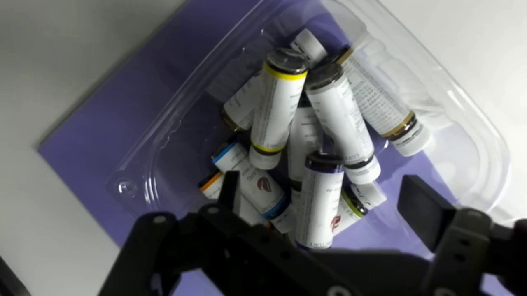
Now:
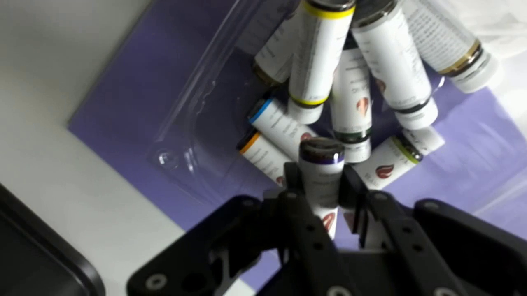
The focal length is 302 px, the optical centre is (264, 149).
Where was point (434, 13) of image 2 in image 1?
[376, 86]
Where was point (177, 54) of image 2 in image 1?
[153, 92]
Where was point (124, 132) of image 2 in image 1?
[89, 160]
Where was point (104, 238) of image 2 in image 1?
[47, 270]
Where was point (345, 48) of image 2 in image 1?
[300, 106]
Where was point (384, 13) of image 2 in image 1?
[332, 80]
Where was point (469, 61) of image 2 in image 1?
[405, 128]
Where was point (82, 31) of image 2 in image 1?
[66, 61]
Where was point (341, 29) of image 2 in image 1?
[295, 89]
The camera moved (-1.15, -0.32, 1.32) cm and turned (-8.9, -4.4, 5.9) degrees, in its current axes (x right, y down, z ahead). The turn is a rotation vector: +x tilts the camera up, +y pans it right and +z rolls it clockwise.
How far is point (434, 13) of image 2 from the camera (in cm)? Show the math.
Match in image 1: (376, 86)
Lens distortion: small
Without the rotation = (376, 86) rotated by (8.9, 4.4, -5.9) degrees = (399, 18)
Disparity in x = 399 - 434 = -35 px
Pixels from centre = 399 - 264 = 135 px
Depth = (focal length * move right - pixels from centre * move ahead) / disparity = (302 * (-1.15) - 135 * 1.32) / (-35) = (-347.3 - 178.2) / (-35) = -525.5 / (-35) = 15.0 cm
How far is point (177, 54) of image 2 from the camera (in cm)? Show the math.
Match in image 1: (153, 92)
Lens distortion: small
Without the rotation = (153, 92) rotated by (8.9, 4.4, -5.9) degrees = (167, 55)
Disparity in x = 167 - 177 = -10 px
Pixels from centre = 167 - 264 = -97 px
Depth = (focal length * move right - pixels from centre * move ahead) / disparity = (302 * (-1.15) - (-97) * 1.32) / (-10) = (-347.3 - (-128.04)) / (-10) = -219.26 / (-10) = 21.9 cm
